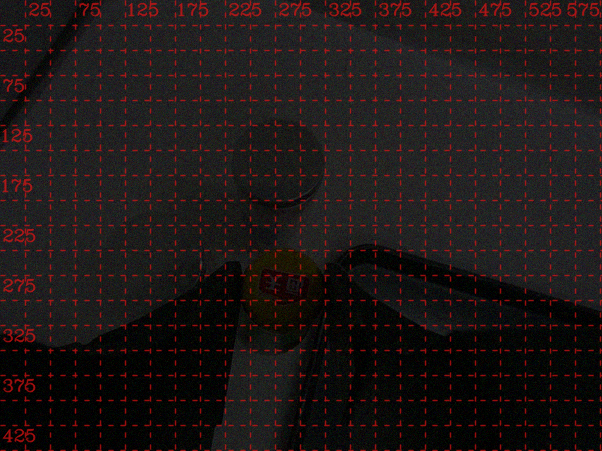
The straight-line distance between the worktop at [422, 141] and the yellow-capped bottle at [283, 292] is 33.9 centimeters.
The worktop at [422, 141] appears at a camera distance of 41.3 centimeters.
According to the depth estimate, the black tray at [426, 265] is 35.1 centimeters from the camera.
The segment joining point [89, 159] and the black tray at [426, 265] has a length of 35.4 centimeters.
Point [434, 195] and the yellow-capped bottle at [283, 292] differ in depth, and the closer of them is the yellow-capped bottle at [283, 292].
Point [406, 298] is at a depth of 36.2 centimeters.
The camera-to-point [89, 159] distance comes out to 37.4 centimeters.
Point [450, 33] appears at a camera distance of 44.7 centimeters.
